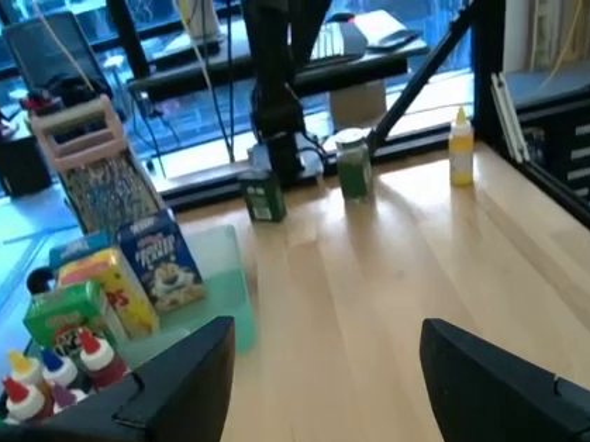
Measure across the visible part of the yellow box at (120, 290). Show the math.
Actual size ≈ 11.1 cm
Endpoints: (79, 261), (156, 315)
Size in the image = √((156 - 79)² + (315 - 261)²) = 94 px
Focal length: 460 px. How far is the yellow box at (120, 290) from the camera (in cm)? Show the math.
Depth = focal length · actual size / size in the image = 460 · 11.1 / 94 = 54.3 cm
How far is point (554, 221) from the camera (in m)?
0.585
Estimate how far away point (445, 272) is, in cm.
55.5
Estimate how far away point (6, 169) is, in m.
3.269
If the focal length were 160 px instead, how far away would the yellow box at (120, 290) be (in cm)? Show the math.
Depth = focal length · actual size / size in the image = 160 · 11.1 / 94 = 18.9 cm
